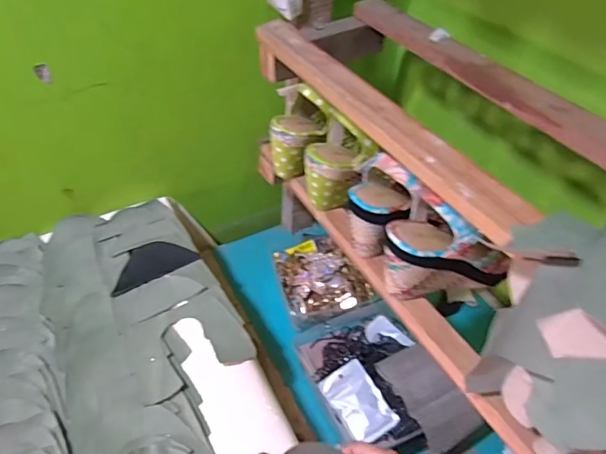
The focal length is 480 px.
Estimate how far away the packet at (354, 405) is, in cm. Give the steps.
Endpoints: (334, 370), (381, 436)
Real span ≈ 11.0 cm
Span in the image = √((381 − 334)² + (436 − 370)²) = 81 px
Depth = focal length × real span / span in the image = 480 × 11.0 / 81 = 65.2 cm
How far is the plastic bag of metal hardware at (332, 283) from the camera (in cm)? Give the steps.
Endpoints: (293, 324), (375, 291)
Real span ≈ 15.2 cm
Span in the image = √((375 − 293)² + (324 − 291)²) = 88 px
Depth = focal length × real span / span in the image = 480 × 15.2 / 88 = 82.9 cm
